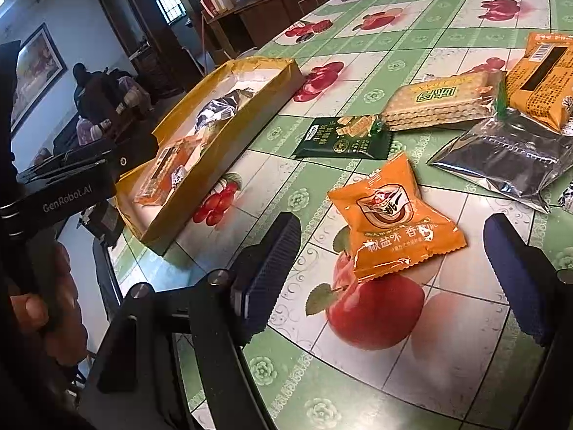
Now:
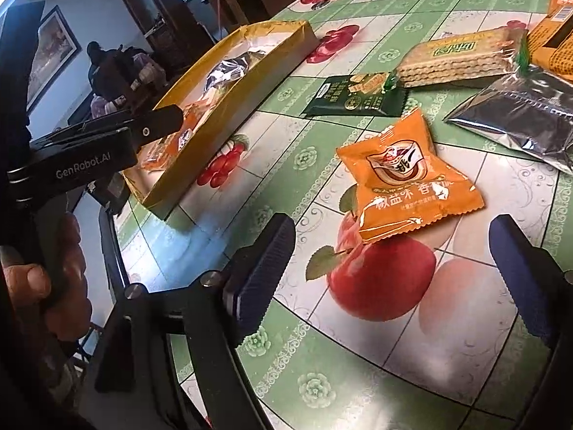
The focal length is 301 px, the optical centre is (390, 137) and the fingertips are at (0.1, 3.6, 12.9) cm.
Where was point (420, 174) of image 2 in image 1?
[407, 216]
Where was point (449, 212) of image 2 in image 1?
[435, 252]
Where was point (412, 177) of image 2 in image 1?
[400, 219]
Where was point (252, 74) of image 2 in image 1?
[242, 114]
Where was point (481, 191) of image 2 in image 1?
[463, 231]
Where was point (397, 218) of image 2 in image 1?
[388, 259]
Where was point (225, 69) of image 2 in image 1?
[216, 109]
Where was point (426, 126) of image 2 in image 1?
[411, 169]
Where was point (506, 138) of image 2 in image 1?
[486, 181]
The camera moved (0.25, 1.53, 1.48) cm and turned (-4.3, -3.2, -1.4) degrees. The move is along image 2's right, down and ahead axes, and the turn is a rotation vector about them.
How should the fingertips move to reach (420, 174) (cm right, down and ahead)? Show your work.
In image 1: (407, 216)
Lens distortion: too large to triangulate
Estimated depth ≈ 16.6 cm
Right of the camera = (x - centre x) · depth / focal length = (420 - 390) · 16.6 / 301 = 1.7 cm
Down from the camera = (y - centre y) · depth / focal length = (174 - 137) · 16.6 / 301 = 2.0 cm
From the fingertips = (right, down, depth) - fingertips = (1.7, 2.0, 16.6) - (0.1, 3.6, 12.9) = (1.6, -1.6, 3.7) cm
Between the fingers? no
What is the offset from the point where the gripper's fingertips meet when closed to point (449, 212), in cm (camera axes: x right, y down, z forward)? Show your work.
In image 1: (435, 252)
Lens distortion: too large to triangulate
Estimated depth ≈ 14.6 cm
Right of the camera ≈ 3.0 cm
Down from the camera ≈ 3.8 cm
From the fingertips = (right, down, depth) - fingertips = (3.0, 3.8, 14.6) - (0.1, 3.6, 12.9) = (2.9, 0.2, 1.7) cm
Between the fingers? no
